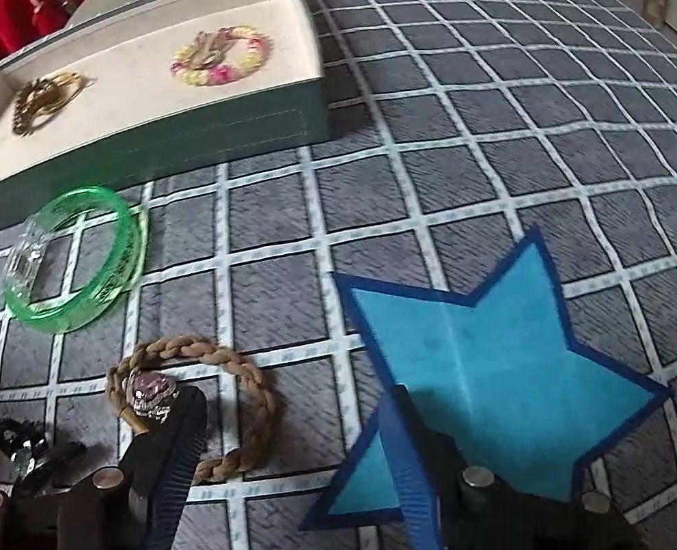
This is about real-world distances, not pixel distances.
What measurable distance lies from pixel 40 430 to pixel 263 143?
15.8 centimetres

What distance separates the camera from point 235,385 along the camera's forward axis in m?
0.13

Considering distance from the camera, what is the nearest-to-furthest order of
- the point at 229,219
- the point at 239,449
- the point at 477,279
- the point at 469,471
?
the point at 469,471 → the point at 239,449 → the point at 477,279 → the point at 229,219

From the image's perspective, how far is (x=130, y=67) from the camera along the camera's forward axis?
0.845 ft

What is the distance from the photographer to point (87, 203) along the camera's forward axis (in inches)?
7.19

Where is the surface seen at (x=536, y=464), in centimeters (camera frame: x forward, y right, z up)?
(11.3, 6.4, -5.8)

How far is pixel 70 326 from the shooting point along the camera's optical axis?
0.485 feet

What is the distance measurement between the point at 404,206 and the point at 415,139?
0.141ft

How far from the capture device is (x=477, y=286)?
0.15 meters

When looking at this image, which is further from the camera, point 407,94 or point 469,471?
point 407,94

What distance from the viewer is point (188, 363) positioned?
13.9 cm

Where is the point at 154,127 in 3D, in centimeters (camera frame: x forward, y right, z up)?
(16.3, -7.9, 6.6)

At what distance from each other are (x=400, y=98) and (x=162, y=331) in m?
0.16

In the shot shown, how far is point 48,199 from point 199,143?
0.09 meters

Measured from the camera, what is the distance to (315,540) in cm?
10.7

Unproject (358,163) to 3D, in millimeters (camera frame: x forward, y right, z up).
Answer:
(181, 9, 49)

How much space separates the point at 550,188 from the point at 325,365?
124 mm

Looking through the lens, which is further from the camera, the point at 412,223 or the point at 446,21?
the point at 446,21

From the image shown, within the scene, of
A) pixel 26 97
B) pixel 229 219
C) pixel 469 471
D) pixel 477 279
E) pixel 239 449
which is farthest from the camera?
pixel 26 97

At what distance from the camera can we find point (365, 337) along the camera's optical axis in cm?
14.0

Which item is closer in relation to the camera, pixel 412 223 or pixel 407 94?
pixel 412 223

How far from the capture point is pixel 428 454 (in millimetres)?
81

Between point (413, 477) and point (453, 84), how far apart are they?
0.20 metres
